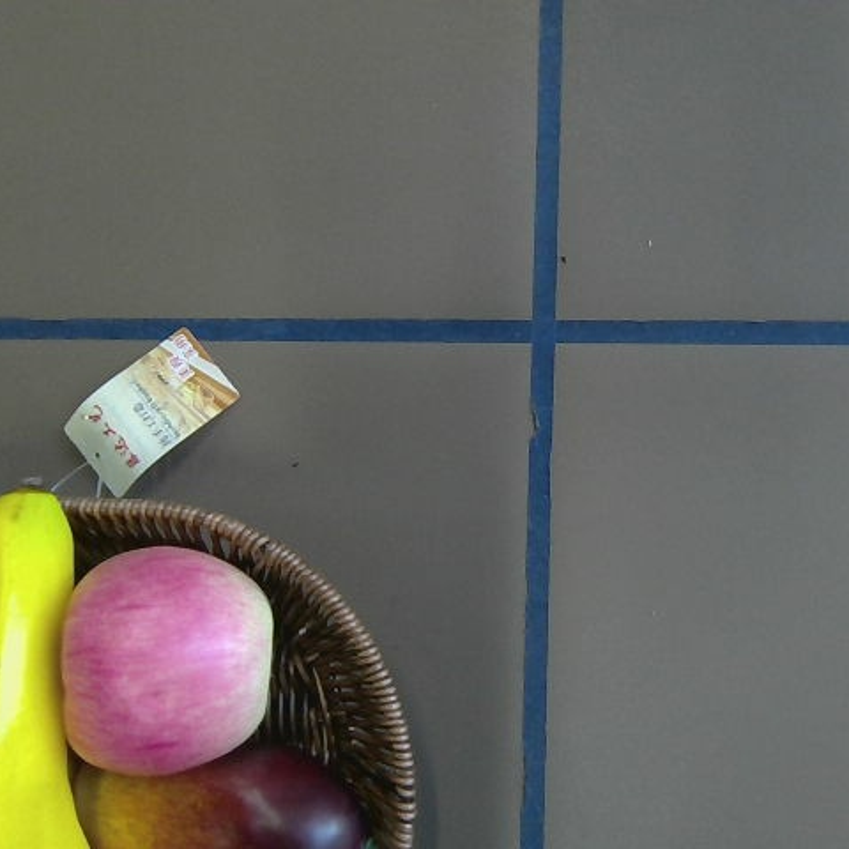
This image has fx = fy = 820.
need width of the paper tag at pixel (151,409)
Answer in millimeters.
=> 43 millimeters
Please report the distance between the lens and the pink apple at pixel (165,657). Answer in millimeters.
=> 282 millimeters
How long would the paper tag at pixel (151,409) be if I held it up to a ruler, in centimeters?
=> 7.2 centimeters
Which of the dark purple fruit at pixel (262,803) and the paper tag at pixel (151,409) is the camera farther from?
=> The paper tag
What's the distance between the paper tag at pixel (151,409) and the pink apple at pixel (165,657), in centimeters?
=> 12.7 centimeters
